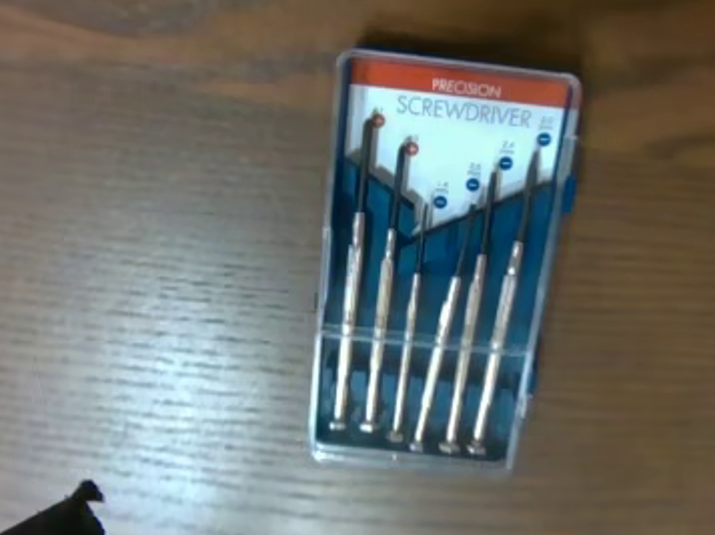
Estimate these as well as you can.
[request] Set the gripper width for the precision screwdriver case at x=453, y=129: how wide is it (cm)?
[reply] It measures about 7.3 cm.
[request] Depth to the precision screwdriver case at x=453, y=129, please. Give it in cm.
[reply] Approximately 19.8 cm.
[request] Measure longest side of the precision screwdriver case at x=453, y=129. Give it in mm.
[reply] It's about 135 mm long.
